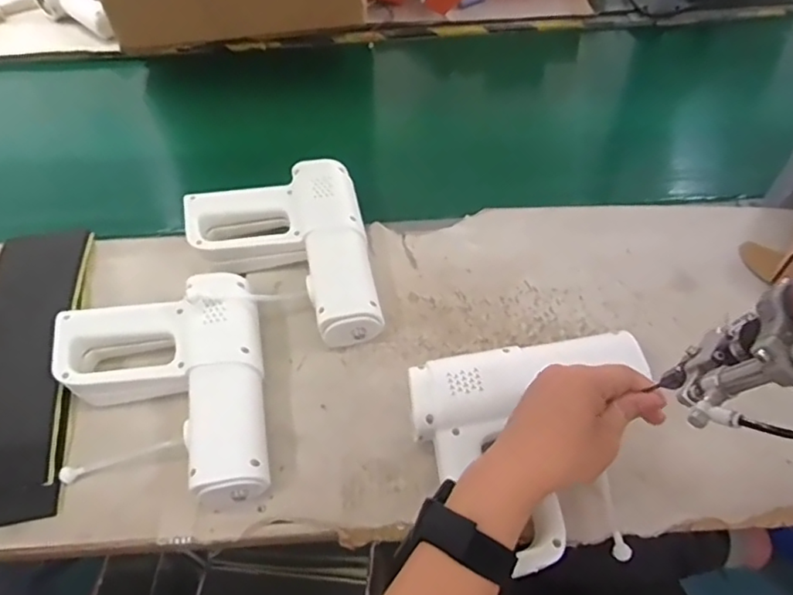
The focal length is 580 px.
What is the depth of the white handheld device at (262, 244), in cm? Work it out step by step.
Edge pixels: (296, 163), (342, 347)
True span ≈ 19.8 cm
Span in the image = √((342 - 296)² + (347 - 163)²) = 190 px
Depth = focal length × true span / span in the image = 580 × 19.8 / 190 = 60.4 cm
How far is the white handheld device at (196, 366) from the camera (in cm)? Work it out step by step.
Edge pixels: (210, 273), (210, 504)
True span ≈ 21.2 cm
Span in the image = 504 - 273 = 231 px
Depth = focal length × true span / span in the image = 580 × 21.2 / 231 = 53.2 cm
